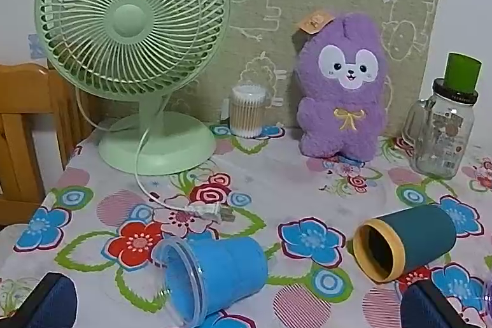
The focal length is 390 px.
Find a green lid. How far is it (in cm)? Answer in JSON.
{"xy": [463, 69], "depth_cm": 47.4}
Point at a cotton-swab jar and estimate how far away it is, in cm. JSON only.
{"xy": [248, 100], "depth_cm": 59.9}
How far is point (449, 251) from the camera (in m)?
0.406
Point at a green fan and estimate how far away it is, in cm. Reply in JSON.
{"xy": [131, 2], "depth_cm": 36.5}
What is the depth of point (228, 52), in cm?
61.1
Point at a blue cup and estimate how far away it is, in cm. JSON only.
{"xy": [209, 276], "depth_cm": 29.4}
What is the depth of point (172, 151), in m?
0.532
